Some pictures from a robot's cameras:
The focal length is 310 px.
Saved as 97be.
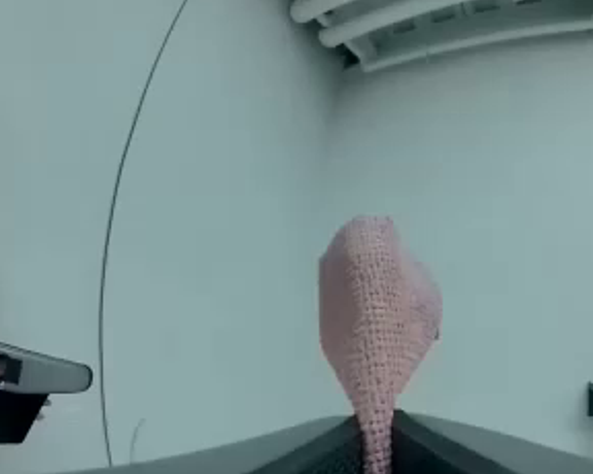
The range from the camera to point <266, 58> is 1.193 meters.
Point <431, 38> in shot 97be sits 1.373 meters from the camera.
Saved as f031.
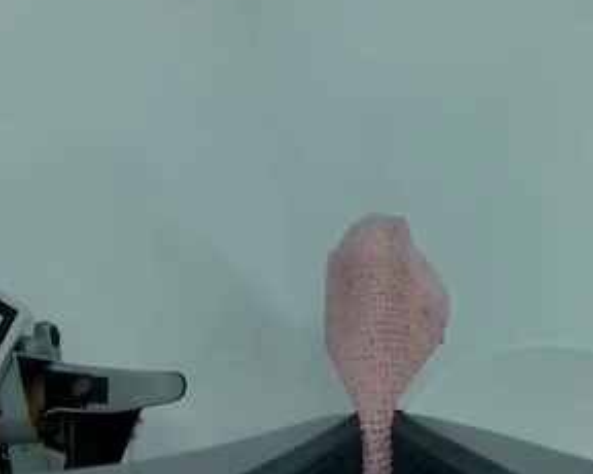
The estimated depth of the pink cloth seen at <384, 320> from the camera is 0.104 meters.
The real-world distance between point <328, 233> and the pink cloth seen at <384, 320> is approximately 0.693 meters.
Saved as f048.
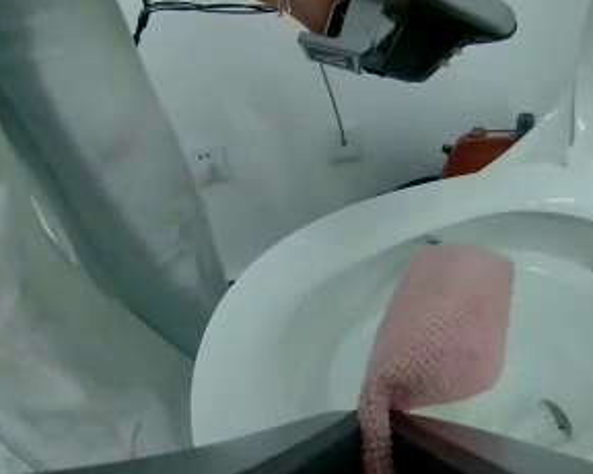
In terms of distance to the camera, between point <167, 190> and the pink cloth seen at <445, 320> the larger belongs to point <167, 190>.
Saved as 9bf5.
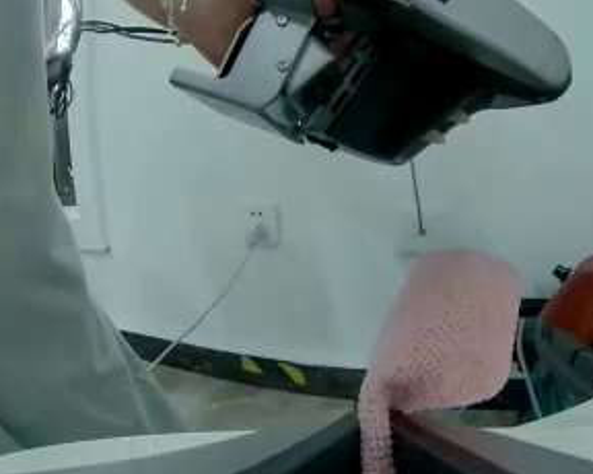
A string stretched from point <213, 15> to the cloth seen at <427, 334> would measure 0.171 meters.
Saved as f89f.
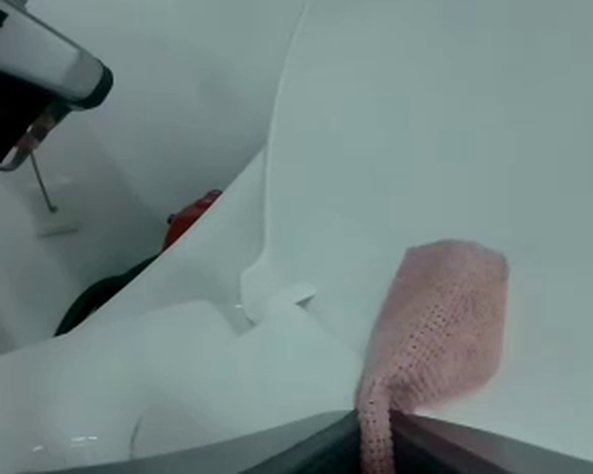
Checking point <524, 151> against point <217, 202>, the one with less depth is point <524, 151>.
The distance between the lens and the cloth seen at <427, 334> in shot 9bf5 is 0.096 meters.
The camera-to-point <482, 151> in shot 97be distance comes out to 0.979 meters.
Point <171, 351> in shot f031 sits 0.664 meters from the camera.
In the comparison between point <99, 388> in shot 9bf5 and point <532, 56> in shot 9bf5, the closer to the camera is point <532, 56> in shot 9bf5.
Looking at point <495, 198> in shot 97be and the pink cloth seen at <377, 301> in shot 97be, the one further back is point <495, 198> in shot 97be.
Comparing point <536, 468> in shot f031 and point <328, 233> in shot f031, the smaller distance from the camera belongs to point <536, 468> in shot f031.
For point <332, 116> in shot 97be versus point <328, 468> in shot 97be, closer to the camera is point <328, 468> in shot 97be.
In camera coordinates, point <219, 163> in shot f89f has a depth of 0.699 meters.
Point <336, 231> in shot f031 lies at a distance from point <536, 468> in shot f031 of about 0.729 meters.
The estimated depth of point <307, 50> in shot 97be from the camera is 1.403 meters.
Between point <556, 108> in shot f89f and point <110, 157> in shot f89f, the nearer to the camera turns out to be point <556, 108> in shot f89f.
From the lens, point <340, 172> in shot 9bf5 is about 0.580 meters away.
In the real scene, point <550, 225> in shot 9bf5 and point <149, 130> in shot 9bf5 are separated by 0.891 meters, point to point.
